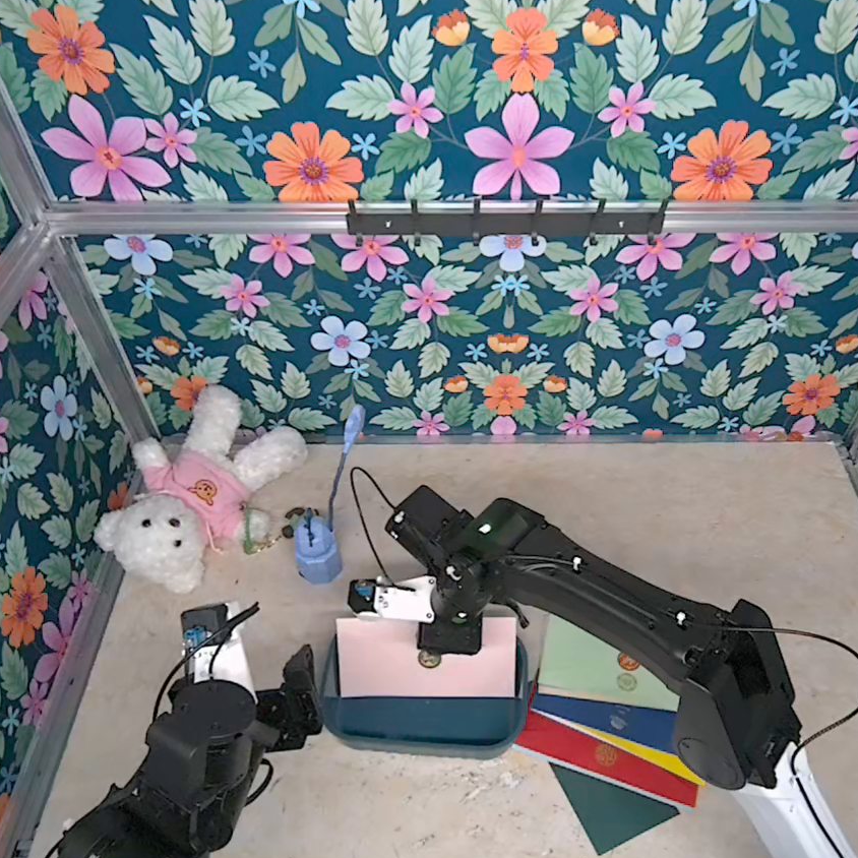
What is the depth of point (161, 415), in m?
1.234
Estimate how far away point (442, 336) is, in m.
1.114
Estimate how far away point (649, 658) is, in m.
0.584
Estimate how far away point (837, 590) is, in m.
1.048
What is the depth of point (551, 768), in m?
0.886
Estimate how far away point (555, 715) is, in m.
0.916
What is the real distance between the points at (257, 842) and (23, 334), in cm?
69.1
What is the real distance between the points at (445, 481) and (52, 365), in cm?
57.4
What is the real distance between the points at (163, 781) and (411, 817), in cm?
41.3
